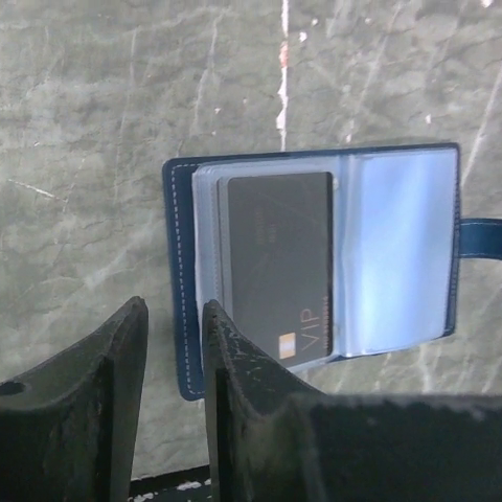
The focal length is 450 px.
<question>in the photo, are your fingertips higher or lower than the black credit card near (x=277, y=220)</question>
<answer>In the photo, the fingertips appear lower than the black credit card near (x=277, y=220).</answer>
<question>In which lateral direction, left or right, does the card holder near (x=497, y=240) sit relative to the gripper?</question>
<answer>For the card holder near (x=497, y=240), it's right.</answer>
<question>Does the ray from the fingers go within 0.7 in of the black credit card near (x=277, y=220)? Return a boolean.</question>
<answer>False</answer>
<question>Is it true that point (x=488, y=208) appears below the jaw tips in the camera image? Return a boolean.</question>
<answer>False.</answer>
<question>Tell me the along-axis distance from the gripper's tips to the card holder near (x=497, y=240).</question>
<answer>Still 7.0 cm.</answer>
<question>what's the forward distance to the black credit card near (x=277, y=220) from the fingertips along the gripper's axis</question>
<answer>4.9 cm.</answer>
